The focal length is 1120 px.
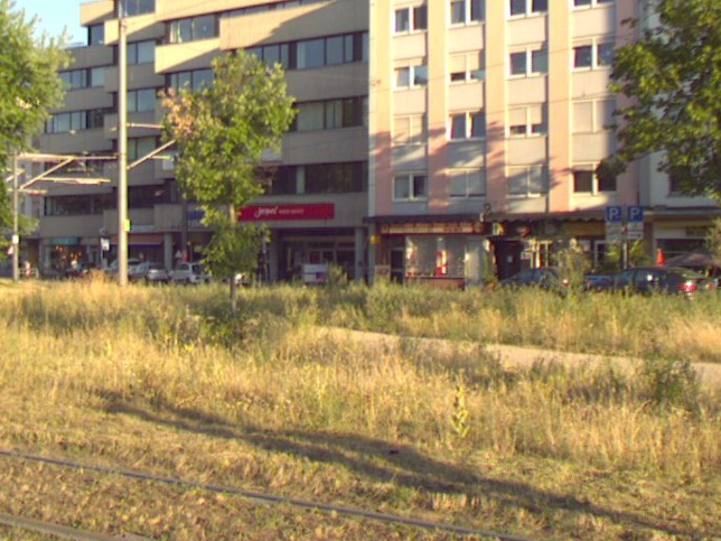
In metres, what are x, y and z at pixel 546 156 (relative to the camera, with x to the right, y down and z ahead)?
(8.87, -5.50, 57.21)

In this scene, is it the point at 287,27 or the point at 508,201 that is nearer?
the point at 508,201

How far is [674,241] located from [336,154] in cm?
2267

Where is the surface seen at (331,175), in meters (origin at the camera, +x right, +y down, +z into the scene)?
(-2.15, -6.55, 79.69)

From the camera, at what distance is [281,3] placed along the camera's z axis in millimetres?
77384

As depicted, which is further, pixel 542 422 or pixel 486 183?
pixel 486 183

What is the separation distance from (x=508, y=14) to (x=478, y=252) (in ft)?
38.7

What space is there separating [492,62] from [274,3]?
79.0 feet

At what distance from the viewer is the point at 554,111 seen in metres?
56.9

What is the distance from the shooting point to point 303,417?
36.5 feet

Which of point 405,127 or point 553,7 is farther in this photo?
point 405,127

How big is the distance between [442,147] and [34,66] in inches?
877

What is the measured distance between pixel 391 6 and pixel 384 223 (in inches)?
454

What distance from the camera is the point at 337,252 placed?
7683 centimetres

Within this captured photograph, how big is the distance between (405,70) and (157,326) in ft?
144

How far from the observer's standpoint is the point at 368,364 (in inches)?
563

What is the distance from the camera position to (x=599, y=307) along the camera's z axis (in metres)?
22.2

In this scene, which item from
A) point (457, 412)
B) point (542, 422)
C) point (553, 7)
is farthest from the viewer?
point (553, 7)

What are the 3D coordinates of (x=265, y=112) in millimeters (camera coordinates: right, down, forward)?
(-1445, -2319, 16881)

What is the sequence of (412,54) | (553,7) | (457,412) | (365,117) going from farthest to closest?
(365,117), (412,54), (553,7), (457,412)

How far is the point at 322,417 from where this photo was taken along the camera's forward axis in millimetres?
10784

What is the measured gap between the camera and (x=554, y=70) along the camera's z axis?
56.9 metres

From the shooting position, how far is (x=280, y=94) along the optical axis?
16.9 metres
